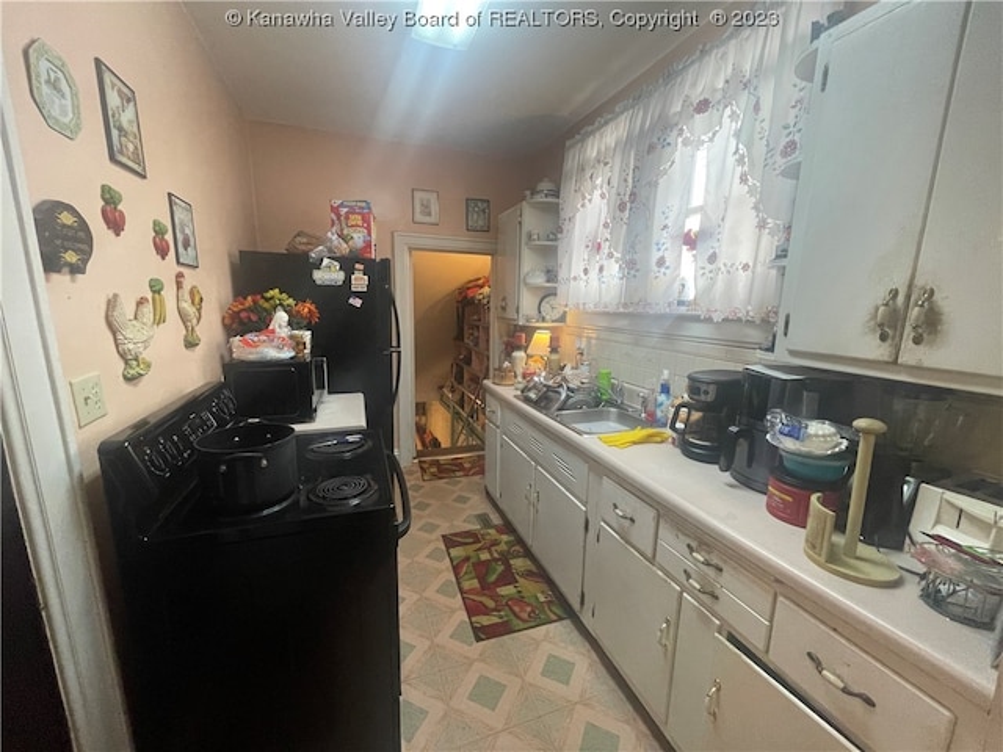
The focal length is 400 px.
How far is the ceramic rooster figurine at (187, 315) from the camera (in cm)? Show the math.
Opposite edges: (184, 273), (188, 349)
True size ≈ 28.0 cm
Apparent size = sqrt((188 - 184)^2 + (349 - 273)^2) = 76 px
Distance from the camera = focal length * true size / apparent size = 400 * 28.0 / 76 = 147.4 cm
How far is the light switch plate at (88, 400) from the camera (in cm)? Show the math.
Opposite edges: (83, 375), (93, 423)
True size ≈ 10.5 cm
Apparent size = sqrt((93 - 83)^2 + (423 - 375)^2) = 49 px
Distance from the camera = focal length * true size / apparent size = 400 * 10.5 / 49 = 85.7 cm
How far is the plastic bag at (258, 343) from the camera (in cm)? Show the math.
Opposite edges: (229, 346), (294, 344)
True size ≈ 26.8 cm
Apparent size = sqrt((294 - 229)^2 + (346 - 344)^2) = 65 px
Distance from the camera = focal length * true size / apparent size = 400 * 26.8 / 65 = 164.9 cm
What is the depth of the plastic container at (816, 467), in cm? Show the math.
Opposite edges: (779, 458), (853, 460)
True size ≈ 17.6 cm
Apparent size = sqrt((853 - 779)^2 + (460 - 458)^2) = 74 px
Distance from the camera = focal length * true size / apparent size = 400 * 17.6 / 74 = 95.1 cm
